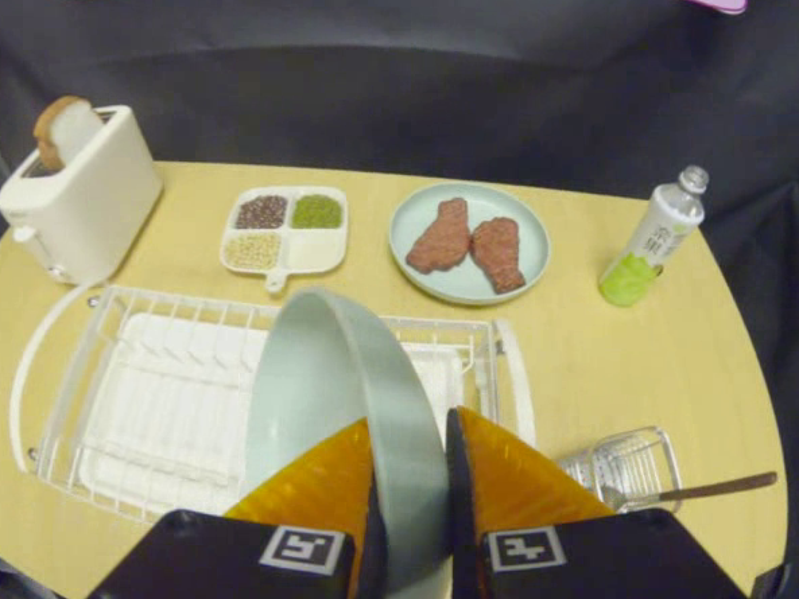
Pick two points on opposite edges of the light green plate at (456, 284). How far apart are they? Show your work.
Real size: about 20.7 cm
Edges: (390, 244), (549, 244)
Apparent size = 549 - 390 = 159 px
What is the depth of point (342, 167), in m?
0.78
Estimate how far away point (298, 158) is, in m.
0.76
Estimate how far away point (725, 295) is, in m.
0.54
